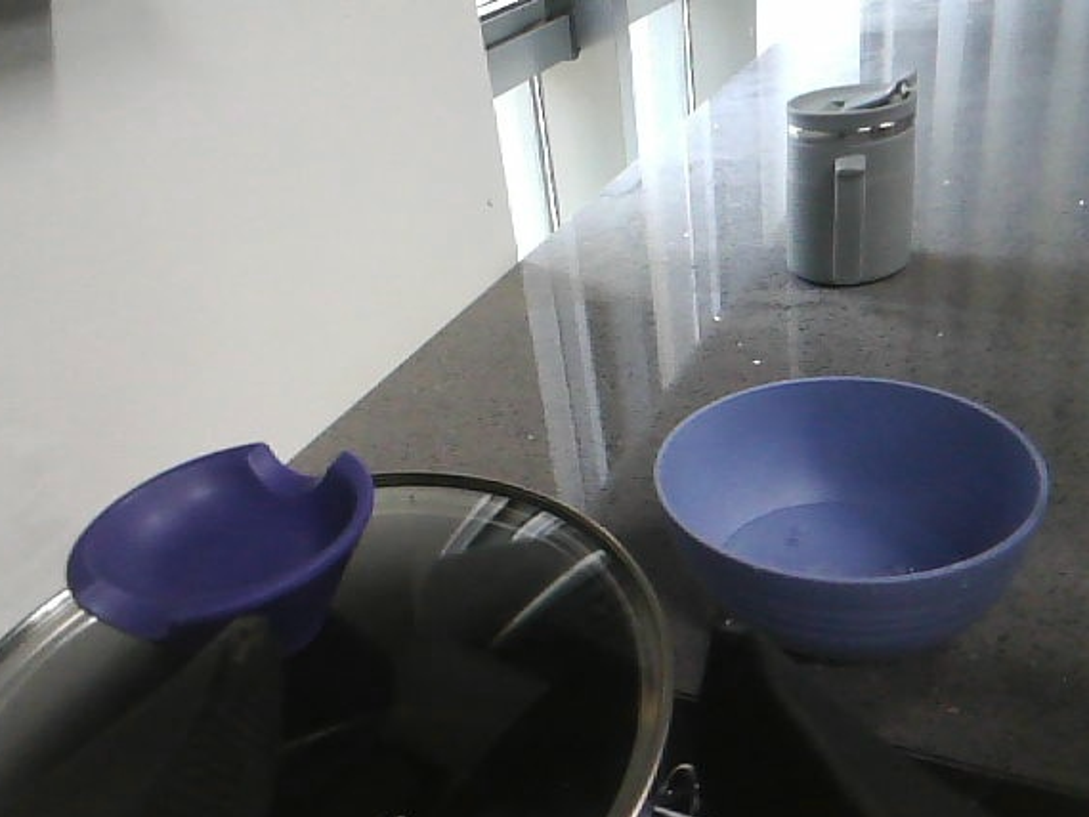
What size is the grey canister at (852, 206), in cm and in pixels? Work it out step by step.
Actual size ≈ 14.1 cm
Endpoints: (852, 84), (852, 283)
Size in the image = 283 - 84 = 199 px
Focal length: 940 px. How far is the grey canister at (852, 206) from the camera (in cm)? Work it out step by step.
Distance from the camera = focal length · actual size / size in the image = 940 · 14.1 / 199 = 66.6 cm
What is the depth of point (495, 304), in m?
0.752
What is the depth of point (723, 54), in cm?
226.1
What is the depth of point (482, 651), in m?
0.203
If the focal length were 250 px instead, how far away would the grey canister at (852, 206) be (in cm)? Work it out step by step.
Distance from the camera = focal length · actual size / size in the image = 250 · 14.1 / 199 = 17.7 cm
